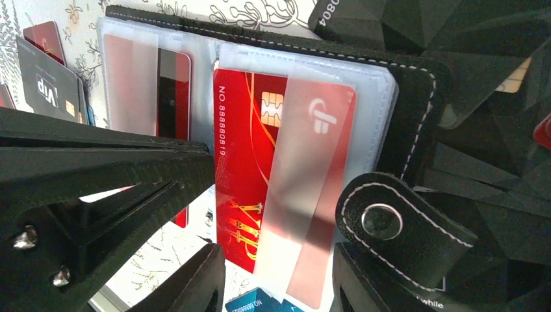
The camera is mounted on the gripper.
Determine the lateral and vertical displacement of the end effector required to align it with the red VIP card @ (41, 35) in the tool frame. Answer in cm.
left 16.6 cm and up 6.7 cm

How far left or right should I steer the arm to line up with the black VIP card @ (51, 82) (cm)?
left 16.4 cm

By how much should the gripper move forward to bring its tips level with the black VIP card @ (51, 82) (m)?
approximately 0.122 m

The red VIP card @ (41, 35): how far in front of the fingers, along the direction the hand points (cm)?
approximately 12.9 cm

